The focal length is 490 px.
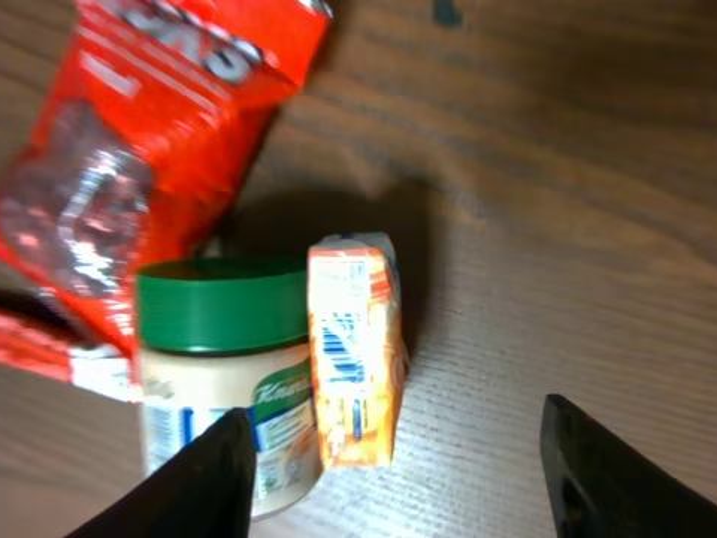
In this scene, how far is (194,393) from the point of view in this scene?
15.4cm

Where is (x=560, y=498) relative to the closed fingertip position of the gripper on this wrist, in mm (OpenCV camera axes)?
(32, 8, -7)

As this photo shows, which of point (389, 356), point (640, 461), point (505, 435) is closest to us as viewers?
point (640, 461)

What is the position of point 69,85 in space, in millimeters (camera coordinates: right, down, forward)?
(-117, -74, 201)

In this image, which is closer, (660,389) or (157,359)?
(157,359)

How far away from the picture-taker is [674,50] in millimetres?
165

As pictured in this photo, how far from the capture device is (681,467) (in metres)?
0.184

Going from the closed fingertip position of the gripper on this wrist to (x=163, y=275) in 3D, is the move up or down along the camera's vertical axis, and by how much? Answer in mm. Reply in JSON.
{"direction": "up", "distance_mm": 32}

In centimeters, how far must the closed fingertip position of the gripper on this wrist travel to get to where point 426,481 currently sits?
13.3

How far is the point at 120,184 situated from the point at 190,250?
37mm

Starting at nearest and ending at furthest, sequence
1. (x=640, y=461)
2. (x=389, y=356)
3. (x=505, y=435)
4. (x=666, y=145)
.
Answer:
(x=640, y=461)
(x=389, y=356)
(x=666, y=145)
(x=505, y=435)

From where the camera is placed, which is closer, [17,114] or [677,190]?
[677,190]

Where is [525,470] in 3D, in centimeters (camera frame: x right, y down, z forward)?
(7.0, 8.5, 20.0)

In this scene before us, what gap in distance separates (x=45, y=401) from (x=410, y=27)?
0.824 feet

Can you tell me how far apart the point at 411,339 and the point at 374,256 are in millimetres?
73

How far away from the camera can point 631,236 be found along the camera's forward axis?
17.7cm

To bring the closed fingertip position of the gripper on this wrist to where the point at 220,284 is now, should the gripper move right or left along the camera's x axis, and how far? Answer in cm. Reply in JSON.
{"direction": "left", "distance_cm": 4.7}

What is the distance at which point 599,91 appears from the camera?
0.173m

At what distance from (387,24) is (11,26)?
0.574 ft

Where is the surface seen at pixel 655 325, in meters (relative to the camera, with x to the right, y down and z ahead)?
(0.114, 0.022, 0.179)

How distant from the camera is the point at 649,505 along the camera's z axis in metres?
0.060

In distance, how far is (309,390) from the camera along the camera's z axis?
16.7 cm

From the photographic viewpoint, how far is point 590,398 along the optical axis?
0.189m

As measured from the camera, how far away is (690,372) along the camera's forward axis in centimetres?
17.9

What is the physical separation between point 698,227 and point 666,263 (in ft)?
0.055

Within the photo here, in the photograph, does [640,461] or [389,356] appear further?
[389,356]

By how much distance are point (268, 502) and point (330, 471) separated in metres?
0.066
